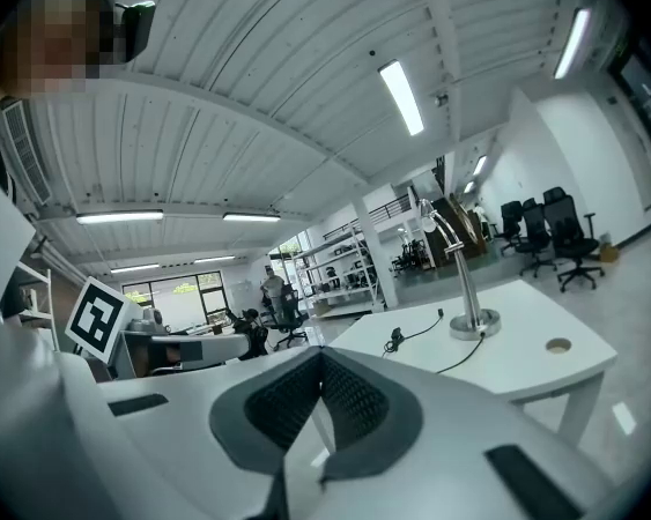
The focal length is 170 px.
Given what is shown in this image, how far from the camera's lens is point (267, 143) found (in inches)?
77.09

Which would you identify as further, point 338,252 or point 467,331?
point 338,252

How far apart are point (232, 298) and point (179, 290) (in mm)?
1654

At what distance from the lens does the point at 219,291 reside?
4659 millimetres

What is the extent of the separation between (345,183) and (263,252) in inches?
128.90

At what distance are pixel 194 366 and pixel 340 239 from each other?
393.6 centimetres

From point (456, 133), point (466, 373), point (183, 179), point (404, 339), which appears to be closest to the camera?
point (466, 373)

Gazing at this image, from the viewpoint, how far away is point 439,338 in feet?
1.446

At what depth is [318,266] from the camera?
4.264 meters

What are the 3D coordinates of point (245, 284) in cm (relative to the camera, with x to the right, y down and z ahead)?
(-244.9, 76.2, 503.8)

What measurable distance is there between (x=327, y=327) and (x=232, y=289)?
10.140 ft

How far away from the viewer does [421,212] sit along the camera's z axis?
557mm

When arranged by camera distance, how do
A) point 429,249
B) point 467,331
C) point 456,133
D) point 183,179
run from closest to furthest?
point 467,331, point 183,179, point 456,133, point 429,249

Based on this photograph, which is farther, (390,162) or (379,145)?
(390,162)

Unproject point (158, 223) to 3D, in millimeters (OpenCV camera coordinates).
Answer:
(-3123, -702, 2487)

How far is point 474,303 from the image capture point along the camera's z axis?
1.290 feet

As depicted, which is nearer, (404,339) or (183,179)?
(404,339)

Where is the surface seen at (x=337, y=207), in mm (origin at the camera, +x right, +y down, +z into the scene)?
(290, -1309, 4239)

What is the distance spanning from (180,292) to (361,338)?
5.637 meters

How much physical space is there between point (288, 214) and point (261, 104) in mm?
2821

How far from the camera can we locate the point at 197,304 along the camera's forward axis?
4400 millimetres

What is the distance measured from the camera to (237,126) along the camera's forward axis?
1539 mm

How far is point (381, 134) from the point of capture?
233.6cm
